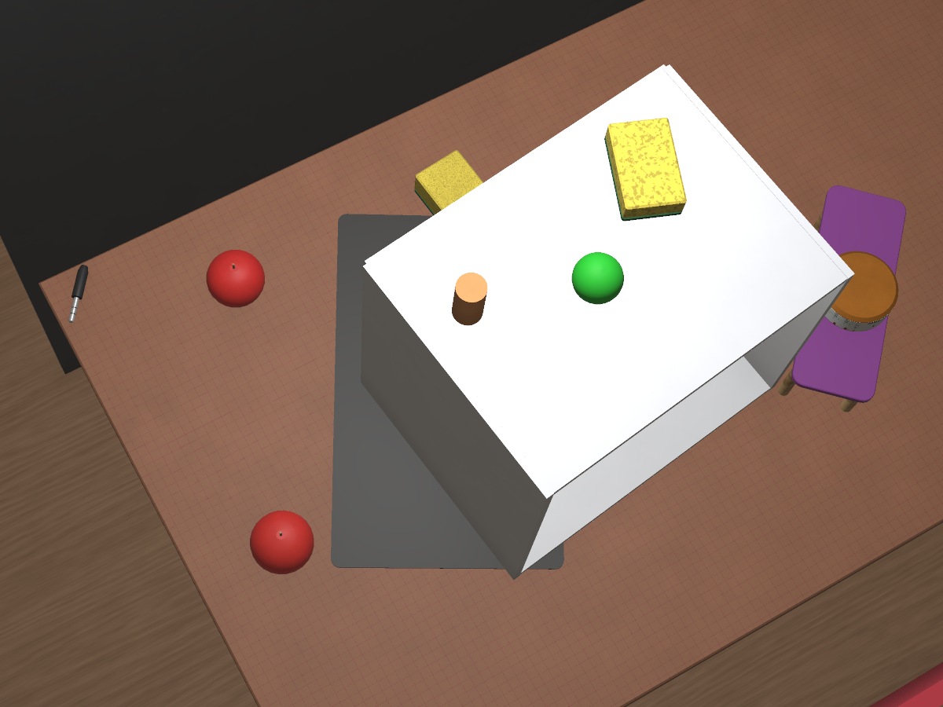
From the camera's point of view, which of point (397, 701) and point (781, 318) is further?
point (397, 701)

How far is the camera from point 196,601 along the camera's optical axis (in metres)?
2.425

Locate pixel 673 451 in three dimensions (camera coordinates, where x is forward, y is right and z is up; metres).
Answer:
(1.852, 0.224, -0.109)

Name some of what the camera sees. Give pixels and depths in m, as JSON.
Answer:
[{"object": "cylinder", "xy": [469, 298], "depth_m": 1.499}, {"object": "plug", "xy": [78, 290], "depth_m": 1.870}]

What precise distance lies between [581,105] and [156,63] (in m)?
0.506

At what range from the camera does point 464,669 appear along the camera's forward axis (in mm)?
1761

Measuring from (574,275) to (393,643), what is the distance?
47.6 cm

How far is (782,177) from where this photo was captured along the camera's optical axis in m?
1.995

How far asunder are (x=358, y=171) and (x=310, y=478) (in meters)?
0.379

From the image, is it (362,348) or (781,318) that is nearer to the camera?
(781,318)

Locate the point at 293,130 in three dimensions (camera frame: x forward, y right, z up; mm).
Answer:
(2227, -238, 299)

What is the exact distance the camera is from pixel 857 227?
6.167ft

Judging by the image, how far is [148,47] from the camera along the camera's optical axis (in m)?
1.871

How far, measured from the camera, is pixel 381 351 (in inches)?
66.86

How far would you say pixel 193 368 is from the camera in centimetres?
185.9

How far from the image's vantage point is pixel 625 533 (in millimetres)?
1826

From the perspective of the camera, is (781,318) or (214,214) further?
(214,214)

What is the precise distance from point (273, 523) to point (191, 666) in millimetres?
731
